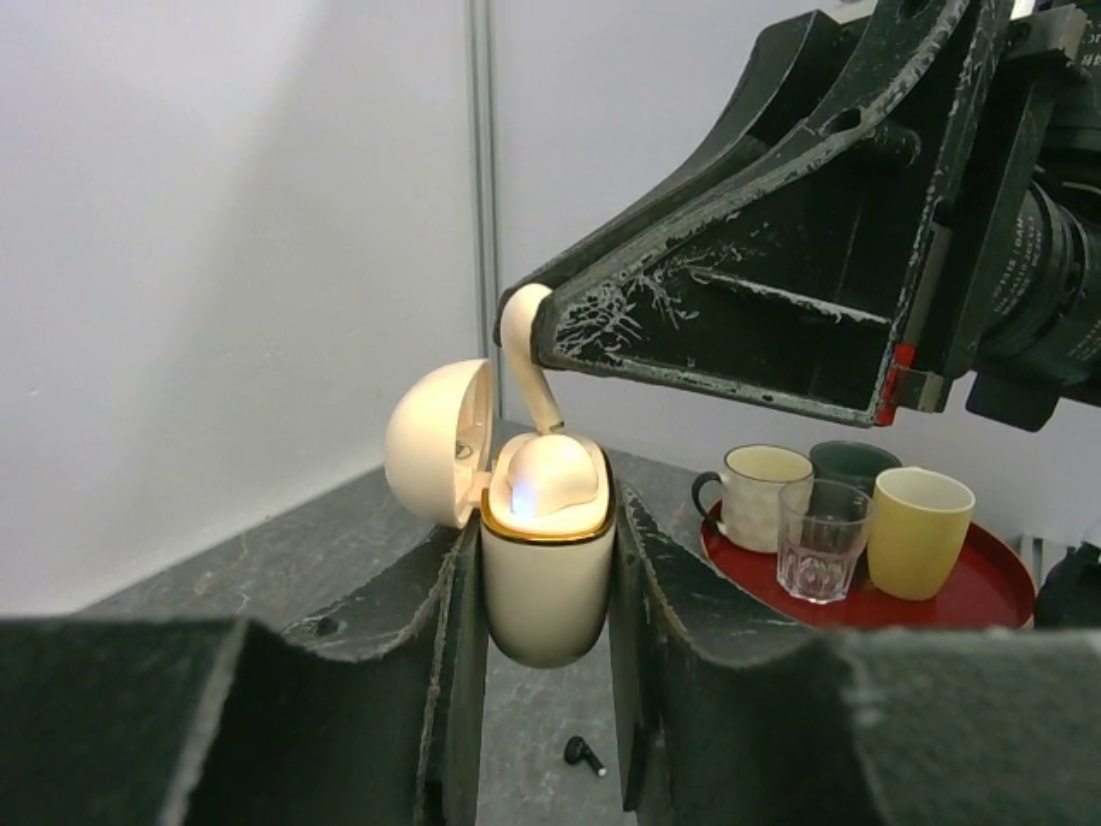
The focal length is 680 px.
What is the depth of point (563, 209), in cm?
91.8
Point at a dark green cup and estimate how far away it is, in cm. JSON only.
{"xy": [850, 463], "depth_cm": 69.3}
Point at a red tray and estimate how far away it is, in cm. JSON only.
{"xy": [988, 592], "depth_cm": 62.6}
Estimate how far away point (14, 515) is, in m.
0.580
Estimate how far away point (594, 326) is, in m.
0.132
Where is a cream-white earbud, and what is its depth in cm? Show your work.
Position in the image: (553, 474)
Opposite edges: (511, 485), (592, 460)
Size in the image = √((592 - 511)² + (485 - 460)²) = 85 px
Physical size ≈ 1.5 cm
Depth = focal length · physical size / size in the image = 680 · 1.5 / 85 = 12.0 cm
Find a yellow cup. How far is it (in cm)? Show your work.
Position in the image: (922, 508)
Opposite edges: (907, 599), (928, 472)
Size in the image = √((928 - 907)² + (599 - 472)²) = 129 px
Physical size ≈ 11.8 cm
Depth = focal length · physical size / size in the image = 680 · 11.8 / 129 = 62.2 cm
